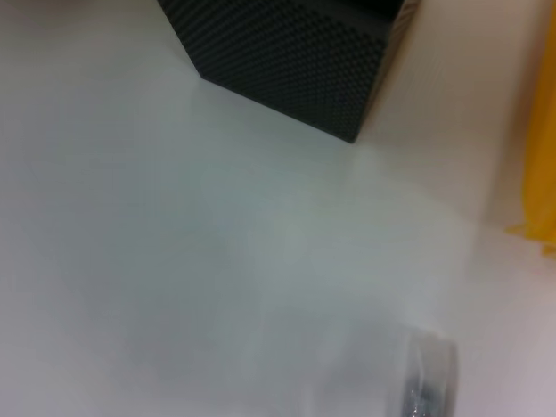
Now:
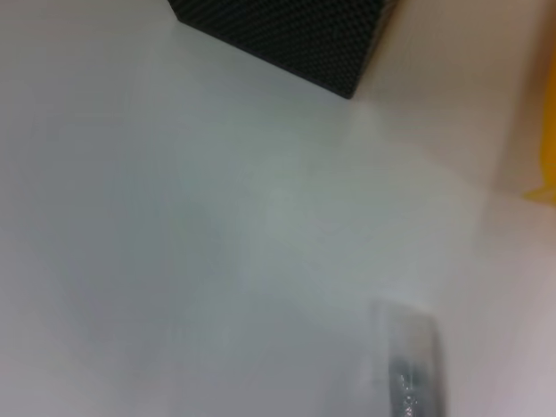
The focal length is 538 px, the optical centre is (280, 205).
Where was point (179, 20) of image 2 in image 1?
[202, 77]
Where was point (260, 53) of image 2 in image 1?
[274, 104]
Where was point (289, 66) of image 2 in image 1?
[298, 115]
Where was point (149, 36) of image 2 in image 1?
[176, 90]
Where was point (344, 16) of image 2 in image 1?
[344, 81]
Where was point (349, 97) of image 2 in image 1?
[352, 142]
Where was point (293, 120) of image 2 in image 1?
[302, 162]
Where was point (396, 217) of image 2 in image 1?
[395, 249]
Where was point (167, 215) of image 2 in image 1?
[191, 246]
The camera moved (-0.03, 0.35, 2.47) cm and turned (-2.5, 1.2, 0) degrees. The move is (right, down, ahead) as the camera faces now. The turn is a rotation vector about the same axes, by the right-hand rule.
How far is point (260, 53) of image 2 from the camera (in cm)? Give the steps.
In image 1: (274, 104)
Lens distortion: small
With the camera's turn undone = (274, 104) rotated by (2.5, -1.2, 0) degrees = (263, 79)
Disparity in y = 79 - 53 = 26 px
Pixels from centre = 79 - 205 = -126 px
Depth = (focal length · move down - pixels from centre · move ahead) / disparity = (538 · 0.35 - (-126) · 2.47) / 26 = (188.3 - (-311.22)) / 26 = 499.52 / 26 = 19.2 cm
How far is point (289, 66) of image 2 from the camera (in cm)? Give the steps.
In image 1: (298, 115)
Lens distortion: small
With the camera's turn undone = (298, 115) rotated by (2.5, -1.2, 0) degrees = (287, 91)
Disparity in y = 91 - 66 = 25 px
Pixels from centre = 91 - 205 = -114 px
Depth = (focal length · move down - pixels from centre · move ahead) / disparity = (538 · 0.35 - (-114) · 2.47) / 25 = (188.3 - (-281.58)) / 25 = 469.88 / 25 = 18.8 cm
